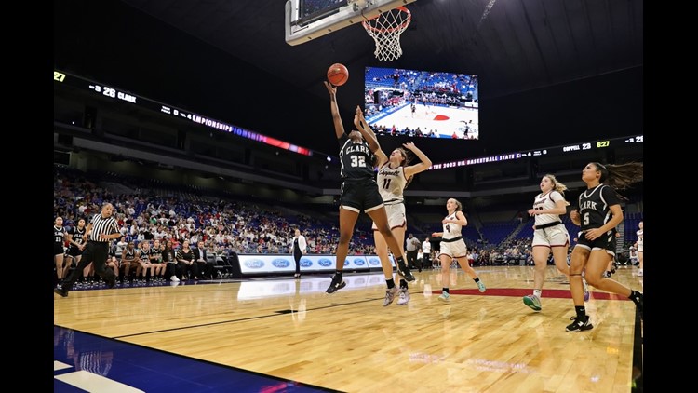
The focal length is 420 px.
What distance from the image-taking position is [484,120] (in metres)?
31.9

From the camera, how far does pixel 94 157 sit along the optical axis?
21812 mm

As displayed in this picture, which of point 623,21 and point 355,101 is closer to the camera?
point 623,21

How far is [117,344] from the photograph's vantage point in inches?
119

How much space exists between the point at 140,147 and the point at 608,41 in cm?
2544

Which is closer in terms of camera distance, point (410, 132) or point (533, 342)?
point (533, 342)

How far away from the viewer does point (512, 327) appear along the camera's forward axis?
381cm

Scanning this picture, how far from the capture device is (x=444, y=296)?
6035 millimetres

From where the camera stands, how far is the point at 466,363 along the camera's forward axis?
2.44m

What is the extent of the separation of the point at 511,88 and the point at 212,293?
27701 millimetres

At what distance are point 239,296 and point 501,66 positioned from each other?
80.3ft

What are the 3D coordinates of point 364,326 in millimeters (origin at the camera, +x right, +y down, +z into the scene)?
(138, 1168, 3789)

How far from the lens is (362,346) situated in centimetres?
291

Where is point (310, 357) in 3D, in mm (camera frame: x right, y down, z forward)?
(-241, 1001, 2625)

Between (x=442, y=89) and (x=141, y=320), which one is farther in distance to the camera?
(x=442, y=89)

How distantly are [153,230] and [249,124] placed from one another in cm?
1096

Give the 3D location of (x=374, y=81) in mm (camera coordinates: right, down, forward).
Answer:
(1466, -6585, 24125)

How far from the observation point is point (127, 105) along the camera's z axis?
18.3 metres

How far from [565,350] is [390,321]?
164 centimetres

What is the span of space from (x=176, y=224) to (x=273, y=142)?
9.08 m

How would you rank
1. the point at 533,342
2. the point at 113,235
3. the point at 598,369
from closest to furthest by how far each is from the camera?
the point at 598,369, the point at 533,342, the point at 113,235

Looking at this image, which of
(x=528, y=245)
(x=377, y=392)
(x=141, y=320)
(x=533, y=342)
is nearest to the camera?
(x=377, y=392)

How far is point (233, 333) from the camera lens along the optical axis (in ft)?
11.4
